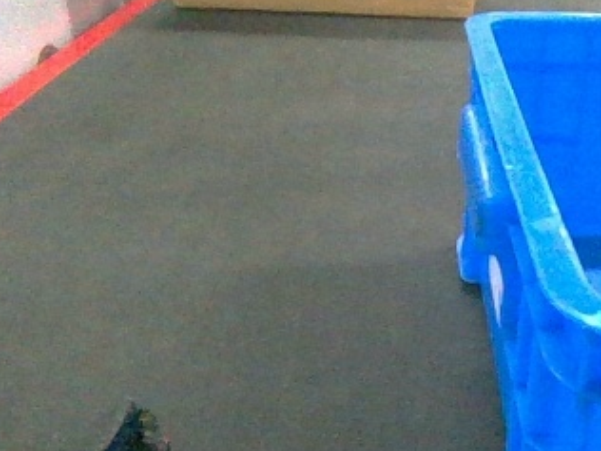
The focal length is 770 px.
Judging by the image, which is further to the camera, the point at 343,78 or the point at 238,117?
the point at 343,78

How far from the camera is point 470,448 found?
0.39m

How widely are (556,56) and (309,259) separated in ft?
0.72

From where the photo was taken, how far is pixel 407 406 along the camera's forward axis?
0.42 meters

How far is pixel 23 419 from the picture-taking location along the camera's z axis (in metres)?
0.44

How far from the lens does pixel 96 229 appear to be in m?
0.62

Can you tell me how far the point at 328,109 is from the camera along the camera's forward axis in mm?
837

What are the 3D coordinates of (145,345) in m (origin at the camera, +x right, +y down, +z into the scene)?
(-0.093, 0.074, 0.487)

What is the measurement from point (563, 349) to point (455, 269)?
31.2cm

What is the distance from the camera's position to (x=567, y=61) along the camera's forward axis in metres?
0.48

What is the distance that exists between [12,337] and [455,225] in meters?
0.32

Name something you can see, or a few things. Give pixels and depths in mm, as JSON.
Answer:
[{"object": "dark mat floor", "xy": [244, 284], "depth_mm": 539}]

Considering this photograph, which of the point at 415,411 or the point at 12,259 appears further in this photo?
the point at 12,259

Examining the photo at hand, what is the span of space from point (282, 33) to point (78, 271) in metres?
0.62

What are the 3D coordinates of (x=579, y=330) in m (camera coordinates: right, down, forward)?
(0.080, 0.030, 0.214)

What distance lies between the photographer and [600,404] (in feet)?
0.72

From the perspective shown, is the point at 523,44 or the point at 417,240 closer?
the point at 523,44

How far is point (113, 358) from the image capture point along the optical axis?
1.567 ft
